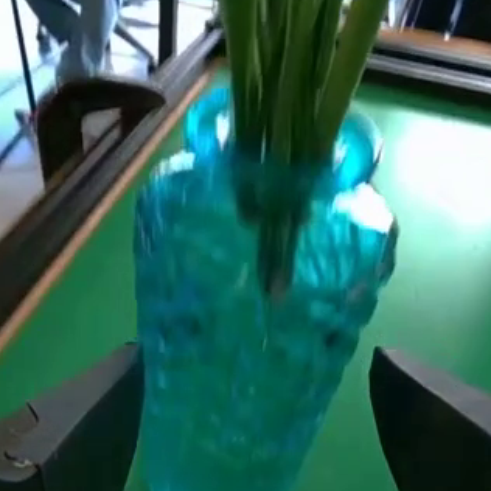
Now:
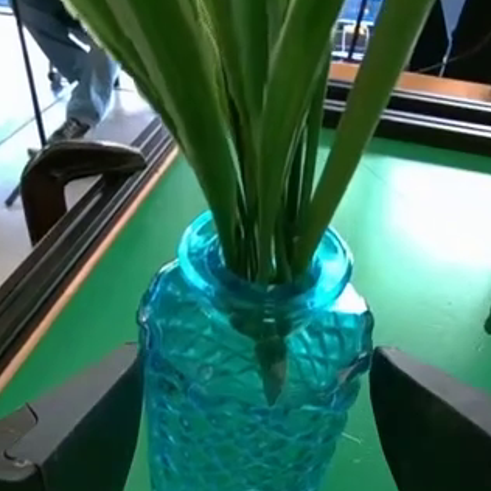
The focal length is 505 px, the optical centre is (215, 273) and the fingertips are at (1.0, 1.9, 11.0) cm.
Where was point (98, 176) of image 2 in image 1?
[116, 110]
